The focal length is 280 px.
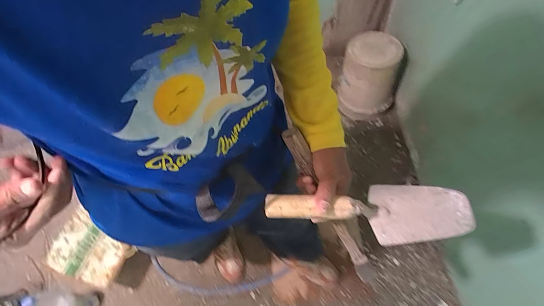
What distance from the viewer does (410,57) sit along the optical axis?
1.419m

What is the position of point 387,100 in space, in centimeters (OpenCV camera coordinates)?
(64.3, -29.3, 154.5)

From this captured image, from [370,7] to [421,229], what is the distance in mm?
1491

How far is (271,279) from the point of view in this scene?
1.196 meters

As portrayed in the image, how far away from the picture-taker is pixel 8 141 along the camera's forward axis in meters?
1.700

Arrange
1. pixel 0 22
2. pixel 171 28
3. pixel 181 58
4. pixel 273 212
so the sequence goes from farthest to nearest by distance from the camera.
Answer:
1. pixel 273 212
2. pixel 181 58
3. pixel 171 28
4. pixel 0 22

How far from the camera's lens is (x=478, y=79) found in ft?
3.076

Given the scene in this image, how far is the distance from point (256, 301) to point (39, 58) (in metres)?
1.212

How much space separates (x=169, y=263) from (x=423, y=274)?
1082 millimetres

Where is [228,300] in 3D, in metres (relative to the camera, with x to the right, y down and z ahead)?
(-0.181, 0.619, 1.165)

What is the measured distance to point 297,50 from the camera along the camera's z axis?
420 millimetres

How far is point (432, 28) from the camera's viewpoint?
1.225m

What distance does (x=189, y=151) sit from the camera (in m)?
0.275

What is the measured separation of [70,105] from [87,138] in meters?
0.052

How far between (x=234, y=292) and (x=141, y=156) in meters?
1.064

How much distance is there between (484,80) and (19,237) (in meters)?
1.178

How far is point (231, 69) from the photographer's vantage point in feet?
0.823

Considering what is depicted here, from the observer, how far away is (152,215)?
41.5cm

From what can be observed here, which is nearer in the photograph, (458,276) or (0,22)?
(0,22)

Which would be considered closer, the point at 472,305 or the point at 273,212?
the point at 273,212

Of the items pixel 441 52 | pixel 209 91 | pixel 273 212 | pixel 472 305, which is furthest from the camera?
pixel 441 52

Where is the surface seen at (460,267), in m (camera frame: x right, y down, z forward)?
(0.723, 0.441, 1.068)

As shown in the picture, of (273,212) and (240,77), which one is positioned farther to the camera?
(273,212)
